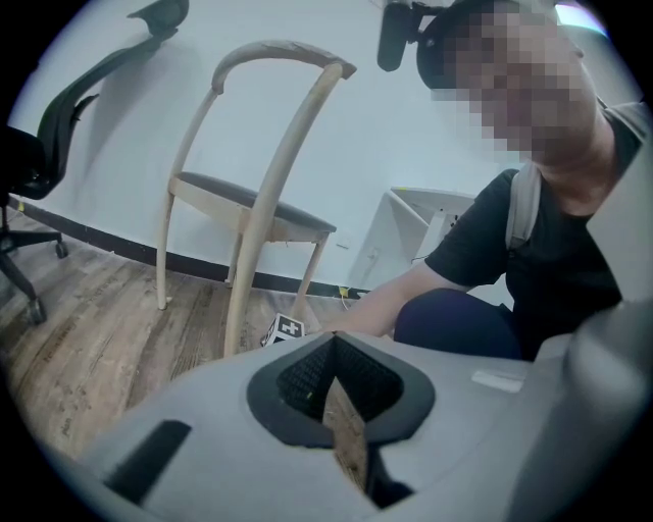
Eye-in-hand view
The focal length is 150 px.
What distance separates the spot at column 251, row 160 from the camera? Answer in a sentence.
The photo places the spot at column 251, row 160 at a depth of 0.519m.
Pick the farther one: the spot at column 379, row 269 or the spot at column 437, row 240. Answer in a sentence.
Comparing how far the spot at column 379, row 269 and the spot at column 437, row 240 are from the camera, the farther is the spot at column 379, row 269.
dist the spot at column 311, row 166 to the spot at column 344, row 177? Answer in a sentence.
The real-world distance between the spot at column 311, row 166 and the spot at column 344, row 177 is approximately 0.175m.
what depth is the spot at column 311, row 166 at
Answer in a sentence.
The distance from the camera to the spot at column 311, row 166 is 0.629m.
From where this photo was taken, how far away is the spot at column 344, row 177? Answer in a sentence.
From the viewpoint of this photo, the spot at column 344, row 177 is 0.710m away.
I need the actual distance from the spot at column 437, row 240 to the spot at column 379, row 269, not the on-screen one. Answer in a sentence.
The distance from the spot at column 437, row 240 to the spot at column 379, row 269 is 0.476m.
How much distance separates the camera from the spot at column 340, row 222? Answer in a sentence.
The distance from the camera to the spot at column 340, row 222 is 0.797m.
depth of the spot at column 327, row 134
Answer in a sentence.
The spot at column 327, row 134 lies at roughly 0.590m from the camera.
